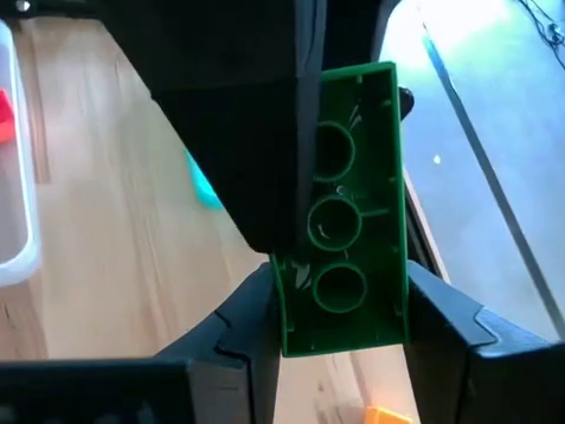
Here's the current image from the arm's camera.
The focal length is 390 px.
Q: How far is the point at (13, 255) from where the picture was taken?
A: It's about 0.283 metres away.
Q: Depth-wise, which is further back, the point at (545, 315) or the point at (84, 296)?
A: It's the point at (545, 315).
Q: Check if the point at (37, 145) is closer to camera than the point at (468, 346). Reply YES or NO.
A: NO
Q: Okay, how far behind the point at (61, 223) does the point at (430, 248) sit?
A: Depth difference is 0.083 metres.
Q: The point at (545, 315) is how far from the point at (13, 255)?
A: 2.013 metres or so.
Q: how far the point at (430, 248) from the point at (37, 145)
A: They're about 0.369 metres apart.
